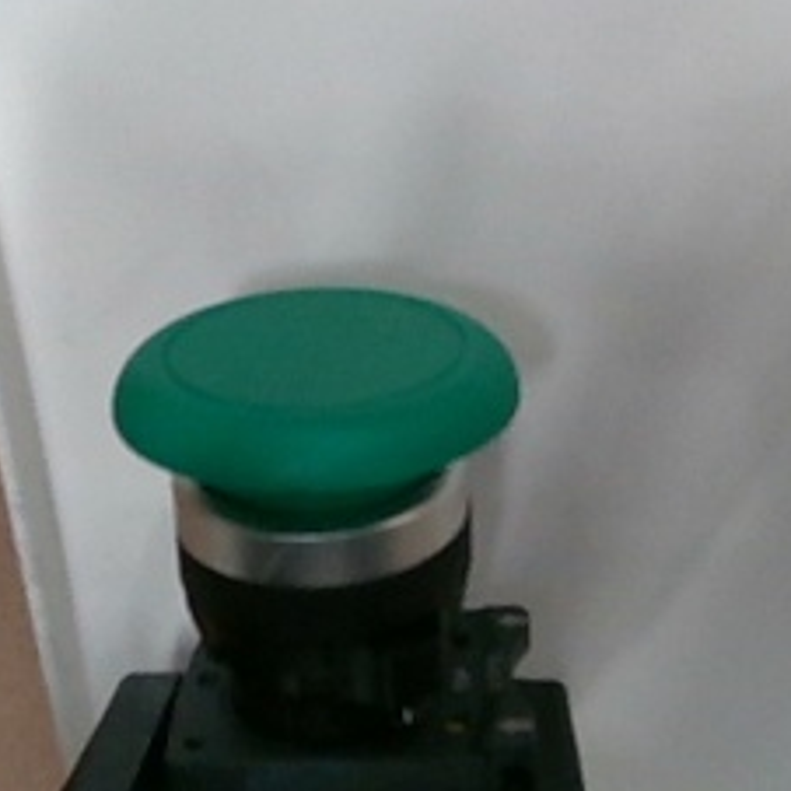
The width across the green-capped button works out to 4 centimetres.
